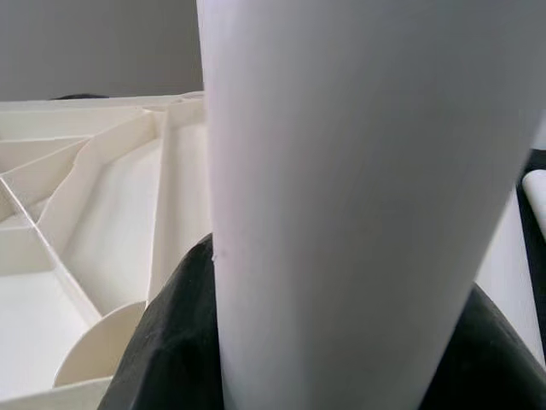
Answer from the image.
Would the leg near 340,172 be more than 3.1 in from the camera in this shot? No.
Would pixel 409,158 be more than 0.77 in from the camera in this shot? Yes.
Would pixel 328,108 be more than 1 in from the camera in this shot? Yes.
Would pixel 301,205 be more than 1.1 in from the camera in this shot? Yes.
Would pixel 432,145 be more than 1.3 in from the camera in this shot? Yes.
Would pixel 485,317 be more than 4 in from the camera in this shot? No.
